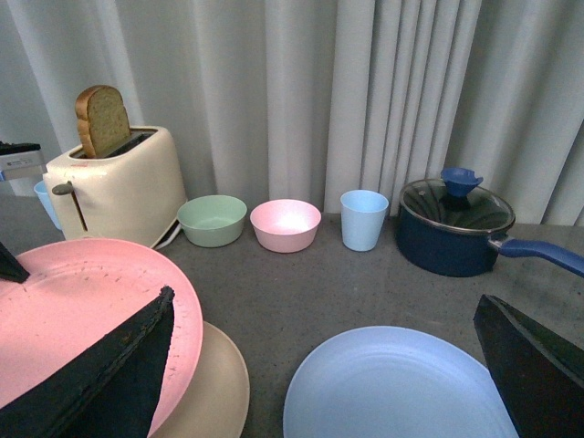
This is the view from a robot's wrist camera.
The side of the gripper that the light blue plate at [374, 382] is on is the right.
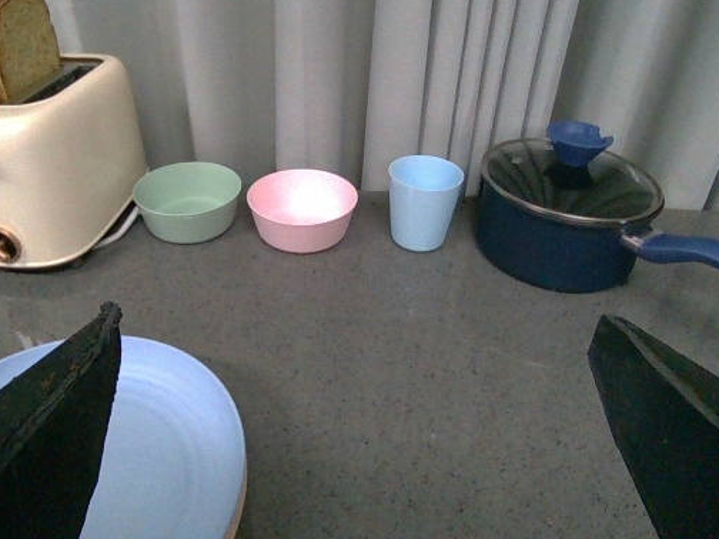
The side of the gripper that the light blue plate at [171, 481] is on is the left.
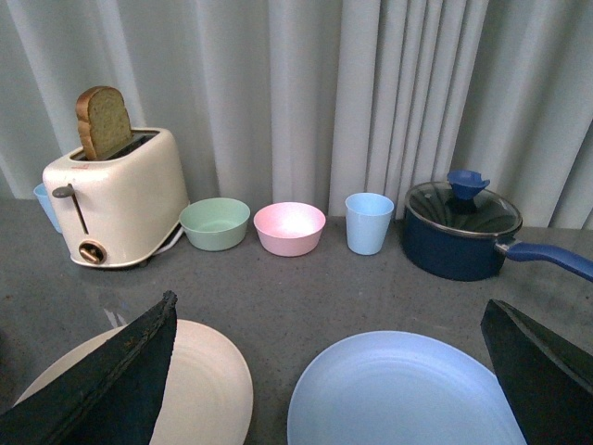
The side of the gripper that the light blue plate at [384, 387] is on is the right.
